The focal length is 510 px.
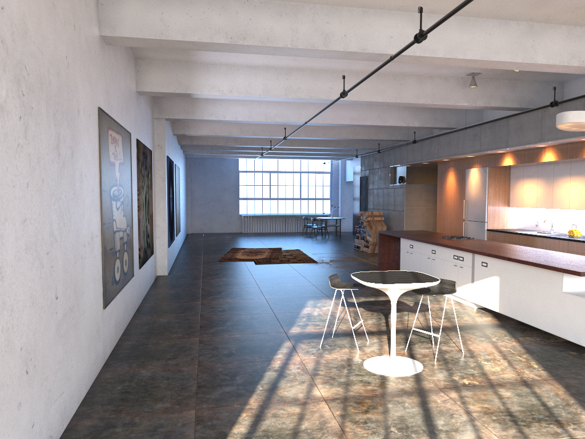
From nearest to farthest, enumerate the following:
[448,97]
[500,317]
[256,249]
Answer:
[500,317] < [448,97] < [256,249]

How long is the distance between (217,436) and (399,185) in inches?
486

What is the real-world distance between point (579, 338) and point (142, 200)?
6932 mm

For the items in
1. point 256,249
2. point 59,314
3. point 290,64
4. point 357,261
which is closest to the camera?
point 59,314

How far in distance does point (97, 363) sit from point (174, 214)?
9.06 m

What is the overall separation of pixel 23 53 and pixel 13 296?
57.7 inches

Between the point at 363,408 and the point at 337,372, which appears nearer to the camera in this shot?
the point at 363,408

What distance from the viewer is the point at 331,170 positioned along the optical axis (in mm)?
25413

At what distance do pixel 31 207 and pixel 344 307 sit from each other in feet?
18.3

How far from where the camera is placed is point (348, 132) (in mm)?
14879

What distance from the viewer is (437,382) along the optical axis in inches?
191

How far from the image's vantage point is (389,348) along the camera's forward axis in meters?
5.92

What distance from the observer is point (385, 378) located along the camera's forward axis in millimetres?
4975

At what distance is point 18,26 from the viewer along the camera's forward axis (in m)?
3.00

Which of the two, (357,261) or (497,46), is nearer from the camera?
(497,46)

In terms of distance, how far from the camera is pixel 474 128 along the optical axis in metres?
11.0

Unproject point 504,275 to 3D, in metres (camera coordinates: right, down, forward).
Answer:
(2.70, 0.63, 7.16)

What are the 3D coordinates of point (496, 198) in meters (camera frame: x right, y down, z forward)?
(4.13, -0.74, 11.46)

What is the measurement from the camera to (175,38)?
548 cm

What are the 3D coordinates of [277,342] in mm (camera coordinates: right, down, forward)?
(-446, 1366, 6167)

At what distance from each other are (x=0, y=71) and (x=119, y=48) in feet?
13.9

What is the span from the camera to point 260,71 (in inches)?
337

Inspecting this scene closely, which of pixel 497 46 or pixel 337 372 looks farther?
pixel 497 46
